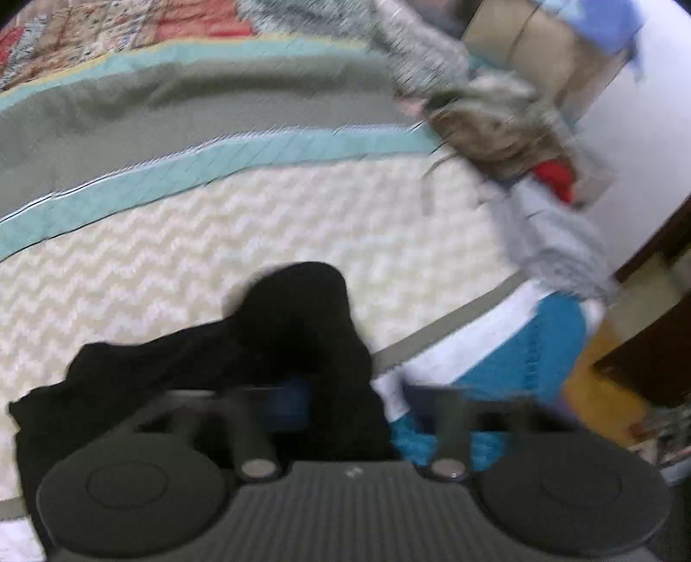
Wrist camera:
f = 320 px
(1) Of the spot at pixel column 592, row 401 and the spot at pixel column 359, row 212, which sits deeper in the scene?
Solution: the spot at pixel column 592, row 401
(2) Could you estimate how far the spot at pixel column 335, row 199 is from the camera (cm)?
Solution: 38.0 centimeters
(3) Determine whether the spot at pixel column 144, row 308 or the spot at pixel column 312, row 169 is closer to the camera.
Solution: the spot at pixel column 144, row 308
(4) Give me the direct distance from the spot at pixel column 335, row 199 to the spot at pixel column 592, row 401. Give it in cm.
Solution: 140.3 centimeters
